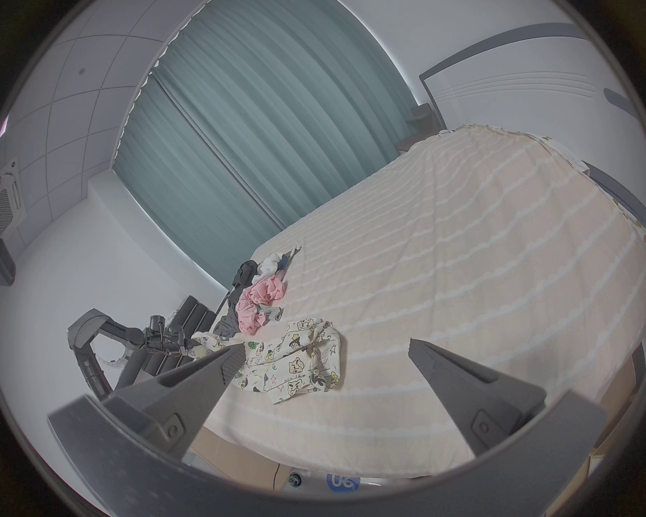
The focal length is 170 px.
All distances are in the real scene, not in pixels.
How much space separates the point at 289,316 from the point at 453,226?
59.3cm

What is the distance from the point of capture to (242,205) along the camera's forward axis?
1.757 m

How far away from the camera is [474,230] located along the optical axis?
0.343 m

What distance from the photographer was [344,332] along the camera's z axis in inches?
16.40

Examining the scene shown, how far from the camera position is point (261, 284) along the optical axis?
0.745m

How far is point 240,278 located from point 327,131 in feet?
4.416

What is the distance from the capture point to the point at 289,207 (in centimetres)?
174.8

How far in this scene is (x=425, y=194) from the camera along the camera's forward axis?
0.571 m

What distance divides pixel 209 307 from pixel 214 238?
43.30 inches

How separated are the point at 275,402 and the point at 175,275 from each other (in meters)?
2.618

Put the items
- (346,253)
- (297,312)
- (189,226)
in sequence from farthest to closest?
(189,226) → (346,253) → (297,312)

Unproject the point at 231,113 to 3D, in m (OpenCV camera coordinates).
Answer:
(-0.833, -1.315, 1.184)

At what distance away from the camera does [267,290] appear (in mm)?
749

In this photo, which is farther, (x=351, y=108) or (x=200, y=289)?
(x=200, y=289)

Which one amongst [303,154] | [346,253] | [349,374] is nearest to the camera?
[349,374]

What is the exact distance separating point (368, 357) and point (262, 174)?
5.668 feet

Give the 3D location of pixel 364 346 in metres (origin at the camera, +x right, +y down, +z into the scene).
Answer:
(0.093, 0.194, 0.354)

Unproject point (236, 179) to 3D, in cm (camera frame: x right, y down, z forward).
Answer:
(-87.7, -80.8, 157.4)

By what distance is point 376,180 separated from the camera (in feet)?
3.378

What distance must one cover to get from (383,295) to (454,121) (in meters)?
1.210

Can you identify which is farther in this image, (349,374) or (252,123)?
(252,123)

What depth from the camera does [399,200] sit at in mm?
685

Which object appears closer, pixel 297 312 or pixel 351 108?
pixel 297 312
